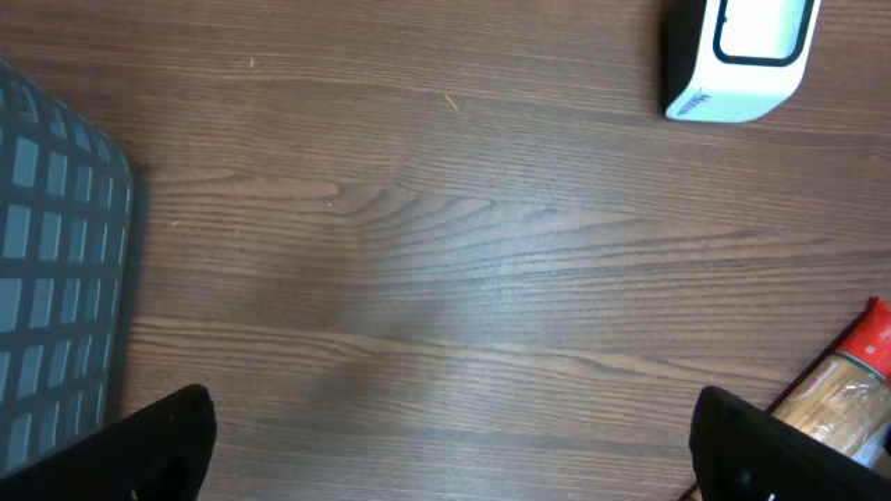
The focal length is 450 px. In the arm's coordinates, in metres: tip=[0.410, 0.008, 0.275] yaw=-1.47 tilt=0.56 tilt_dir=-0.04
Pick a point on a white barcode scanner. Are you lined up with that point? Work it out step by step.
White barcode scanner: pixel (738, 41)
Going straight down, the gripper lands at: (416, 326)
Offset right in the picture ≈ 0.242 m
Offset up in the picture ≈ 0.225 m
Picture right, in the arm's axes = (cos(yaw), sin(yaw)) = (cos(-1.47), sin(-1.47)) = (0.101, -0.995)
Picture up, in the arm's axes = (-sin(yaw), cos(yaw)) = (0.995, 0.101)
Move = offset right × picture right + offset up × picture up = 0.242 × (0.101, -0.995) + 0.225 × (0.995, 0.101) = (0.248, -0.218) m
Target = tip + move = (0.410, 0.008) + (0.248, -0.218) = (0.658, -0.210) m
Length of the move = √(0.248² + (-0.218)²) = 0.330 m
Lined up (within 0.02 m)? 0.330 ≥ 0.02, so no
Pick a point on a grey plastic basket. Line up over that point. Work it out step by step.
Grey plastic basket: pixel (70, 189)
Going straight down, the gripper lands at: (416, 326)
Offset right in the picture ≈ -0.213 m
Offset up in the picture ≈ 0.087 m
Picture right, in the arm's axes = (cos(yaw), sin(yaw)) = (cos(-1.47), sin(-1.47)) = (0.101, -0.995)
Picture up, in the arm's axes = (-sin(yaw), cos(yaw)) = (0.995, 0.101)
Move = offset right × picture right + offset up × picture up = -0.213 × (0.101, -0.995) + 0.087 × (0.995, 0.101) = (0.065, 0.221) m
Target = tip + move = (0.410, 0.008) + (0.065, 0.221) = (0.475, 0.229) m
Length of the move = √(0.065² + 0.221²) = 0.230 m
Lined up before the move (within 0.02 m)? 0.230 ≥ 0.02, so no
